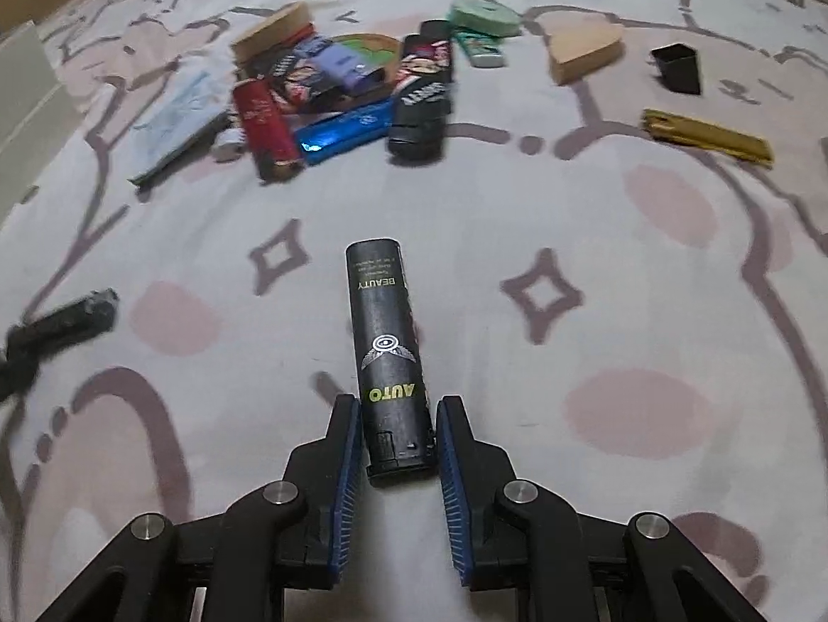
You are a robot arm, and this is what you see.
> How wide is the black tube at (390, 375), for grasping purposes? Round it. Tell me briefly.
Maybe 2 centimetres.
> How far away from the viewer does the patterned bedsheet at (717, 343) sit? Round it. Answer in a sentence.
It's about 12 centimetres away.
